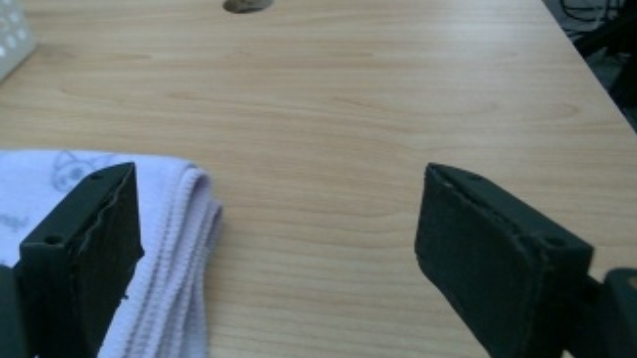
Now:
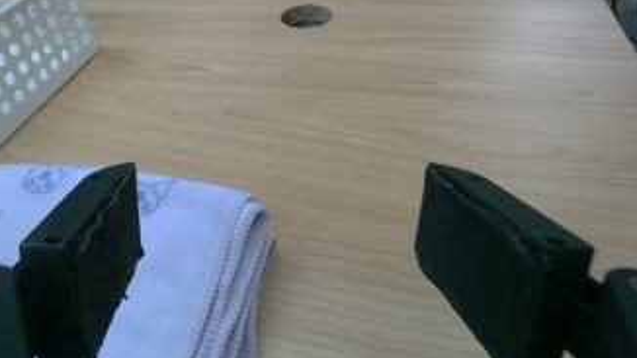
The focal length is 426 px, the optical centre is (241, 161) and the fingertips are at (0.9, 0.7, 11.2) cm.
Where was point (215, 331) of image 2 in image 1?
[160, 298]
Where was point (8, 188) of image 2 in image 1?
out of view
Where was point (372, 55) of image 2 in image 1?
[313, 34]
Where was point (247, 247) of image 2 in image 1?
[189, 212]
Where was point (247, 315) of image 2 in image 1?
[193, 281]
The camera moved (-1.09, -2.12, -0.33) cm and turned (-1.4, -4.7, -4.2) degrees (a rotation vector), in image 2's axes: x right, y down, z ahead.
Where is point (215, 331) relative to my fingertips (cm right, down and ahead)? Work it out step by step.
Match in image 1: (160, 298)
Lens distortion: small
Without the rotation = (160, 298) rotated by (1.4, 4.7, 4.2) degrees = (187, 280)
Disparity in y = 280 − 331 = -51 px
Pixels from centre = 280 − 161 = 119 px
Depth = (focal length × move down − pixels from centre × move ahead) ÷ disparity = (426 × (-2.12) − 119 × (-0.33)) ÷ (-51) = (-903.12 − (-39.27)) ÷ (-51) = -863.85 ÷ (-51) = 16.9 cm
Right of the camera = (x − centre x) × depth ÷ focal length = (215 − 241) × 16.9 ÷ 426 = -1.0 cm
Down from the camera = (y − centre y) × depth ÷ focal length = (331 − 161) × 16.9 ÷ 426 = 6.7 cm
From the fingertips = (right, down, depth) − fingertips = (-1.0, 6.7, 16.9) − (0.9, 0.7, 11.2) = (-1.9, 6.0, 5.7) cm
Between the fingers? no
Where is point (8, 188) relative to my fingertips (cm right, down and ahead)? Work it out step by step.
Match in image 1: out of view, so can't triangulate
Estimated depth ≈ 21.8 cm
Right of the camera = (x − centre x) × depth ÷ focal length = (8 − 241) × 21.8 ÷ 426 = -11.9 cm
Down from the camera = (y − centre y) × depth ÷ focal length = (188 − 161) × 21.8 ÷ 426 = 1.4 cm
From the fingertips = (right, down, depth) − fingertips = (-11.9, 1.4, 21.8) − (0.9, 0.7, 11.2) = (-12.8, 0.7, 10.6) cm
Between the fingers? no
